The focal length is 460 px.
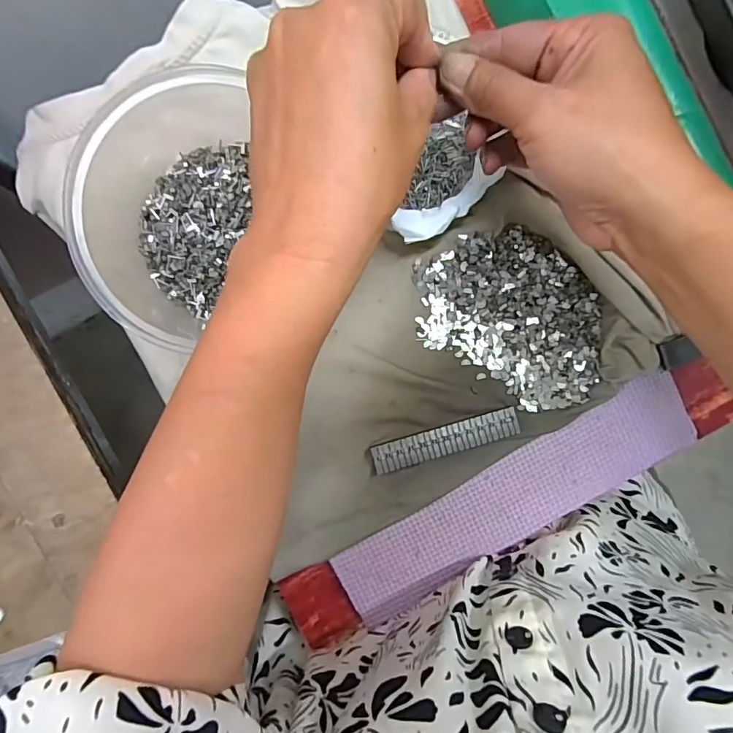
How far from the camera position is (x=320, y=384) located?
307mm

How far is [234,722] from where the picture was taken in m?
0.179

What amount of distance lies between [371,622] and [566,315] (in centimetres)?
24.6

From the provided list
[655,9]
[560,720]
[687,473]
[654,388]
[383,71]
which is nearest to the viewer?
[383,71]

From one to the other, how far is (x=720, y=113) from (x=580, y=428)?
0.661 feet

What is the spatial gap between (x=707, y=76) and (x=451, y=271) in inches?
6.86

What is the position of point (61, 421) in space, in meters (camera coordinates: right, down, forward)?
(-0.180, 0.033, 0.274)

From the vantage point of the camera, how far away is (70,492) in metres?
0.275

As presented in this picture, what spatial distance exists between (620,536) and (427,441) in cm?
16.0

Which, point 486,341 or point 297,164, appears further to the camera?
point 486,341

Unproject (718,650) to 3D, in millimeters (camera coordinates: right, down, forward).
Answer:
(149, 120, 196)

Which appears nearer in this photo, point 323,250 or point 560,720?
point 323,250

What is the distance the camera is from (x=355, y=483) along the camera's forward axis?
31.0 cm

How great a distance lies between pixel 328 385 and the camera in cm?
30.8

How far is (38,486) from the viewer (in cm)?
27.5

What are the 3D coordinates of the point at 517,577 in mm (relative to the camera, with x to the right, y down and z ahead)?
(86, 119, 262)

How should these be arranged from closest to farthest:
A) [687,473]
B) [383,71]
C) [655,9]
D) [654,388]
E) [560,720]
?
[383,71]
[560,720]
[655,9]
[654,388]
[687,473]

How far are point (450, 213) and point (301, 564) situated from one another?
24.4 centimetres

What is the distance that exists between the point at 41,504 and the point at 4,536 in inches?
1.05

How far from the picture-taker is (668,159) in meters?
0.181

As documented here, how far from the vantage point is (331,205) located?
0.508 ft

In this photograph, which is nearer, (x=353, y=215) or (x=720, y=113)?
(x=353, y=215)

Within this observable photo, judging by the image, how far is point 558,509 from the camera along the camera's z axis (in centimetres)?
32.3
